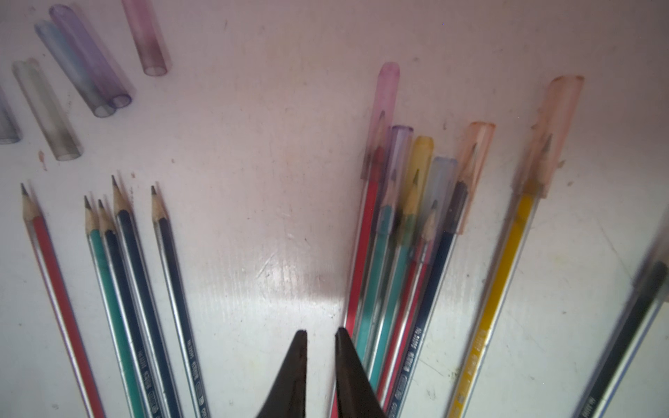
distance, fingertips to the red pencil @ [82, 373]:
7 in.
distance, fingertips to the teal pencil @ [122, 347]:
6 in.
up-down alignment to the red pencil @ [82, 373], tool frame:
3 in down.
